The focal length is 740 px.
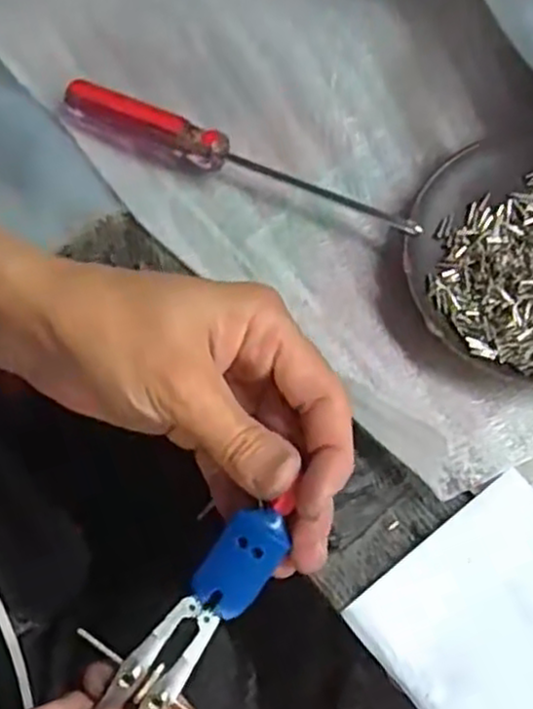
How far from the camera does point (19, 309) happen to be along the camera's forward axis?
0.250 meters

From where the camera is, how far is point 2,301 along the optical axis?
25.3 centimetres

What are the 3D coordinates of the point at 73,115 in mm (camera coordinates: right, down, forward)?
(-90, -113, 373)

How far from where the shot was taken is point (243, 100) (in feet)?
1.168

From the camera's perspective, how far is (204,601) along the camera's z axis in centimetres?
24.8

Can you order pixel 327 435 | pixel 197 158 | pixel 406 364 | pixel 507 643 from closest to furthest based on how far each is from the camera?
pixel 327 435
pixel 507 643
pixel 406 364
pixel 197 158

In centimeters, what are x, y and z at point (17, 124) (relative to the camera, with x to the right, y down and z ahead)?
(-12.0, -11.1, 38.5)

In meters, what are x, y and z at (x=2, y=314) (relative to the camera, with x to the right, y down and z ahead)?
(-0.086, -0.013, 0.254)

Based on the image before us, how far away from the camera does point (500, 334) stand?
1.004ft

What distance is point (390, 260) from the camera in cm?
33.8

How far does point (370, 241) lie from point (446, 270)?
0.135ft

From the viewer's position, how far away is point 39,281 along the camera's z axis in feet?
0.827

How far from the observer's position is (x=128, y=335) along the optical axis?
0.245m

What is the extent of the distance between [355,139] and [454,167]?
0.051m

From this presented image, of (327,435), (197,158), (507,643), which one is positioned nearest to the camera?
(327,435)

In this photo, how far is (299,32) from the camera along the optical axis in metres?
0.360

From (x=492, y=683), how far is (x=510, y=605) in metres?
0.031

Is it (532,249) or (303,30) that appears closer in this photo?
(532,249)

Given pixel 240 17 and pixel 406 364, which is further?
pixel 240 17

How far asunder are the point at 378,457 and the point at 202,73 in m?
0.200

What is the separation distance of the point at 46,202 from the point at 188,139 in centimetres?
8.2

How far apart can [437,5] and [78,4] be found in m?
0.180

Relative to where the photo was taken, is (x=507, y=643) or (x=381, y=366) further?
(x=381, y=366)
